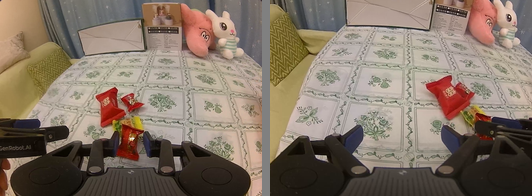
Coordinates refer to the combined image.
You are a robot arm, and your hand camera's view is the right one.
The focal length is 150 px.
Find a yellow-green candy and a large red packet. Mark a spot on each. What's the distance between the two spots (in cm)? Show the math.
Yellow-green candy: pixel (470, 116), depth ≈ 21.1 cm
Large red packet: pixel (448, 97), depth ≈ 22.1 cm
Difference in the image plane ≈ 4.5 cm
Depth difference = 22.1 - 21.1 = 1.0 cm
Total distance = √(difference in the image plane² + depth difference²) = √(4.5² + 1.0²) = 4.6 cm
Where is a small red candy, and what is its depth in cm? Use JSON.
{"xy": [464, 90], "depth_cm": 24.2}
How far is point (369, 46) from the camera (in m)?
0.338
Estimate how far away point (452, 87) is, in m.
0.225
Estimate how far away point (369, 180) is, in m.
0.053
